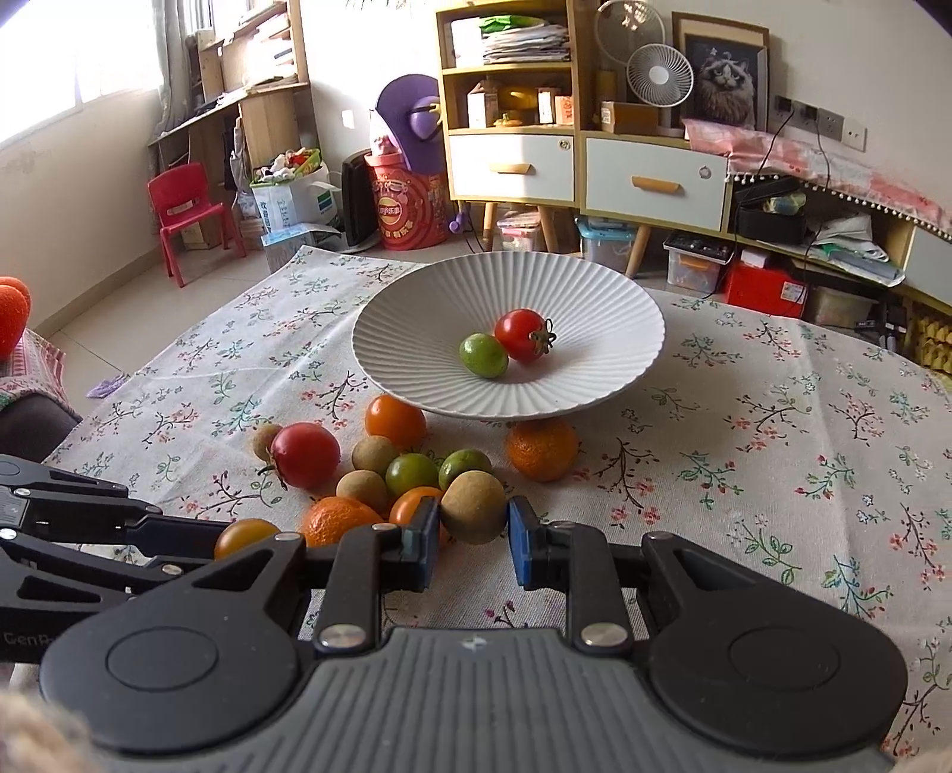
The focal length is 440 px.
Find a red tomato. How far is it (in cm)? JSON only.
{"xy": [523, 333], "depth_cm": 28.7}
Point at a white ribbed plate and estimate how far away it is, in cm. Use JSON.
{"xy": [411, 328], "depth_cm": 31.9}
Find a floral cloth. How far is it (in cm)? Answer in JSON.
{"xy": [791, 446], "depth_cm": 22.2}
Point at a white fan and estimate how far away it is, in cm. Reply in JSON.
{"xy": [659, 74], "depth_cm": 82.0}
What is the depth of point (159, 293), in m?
1.515
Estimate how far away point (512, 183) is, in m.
1.100
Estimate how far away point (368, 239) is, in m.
1.466
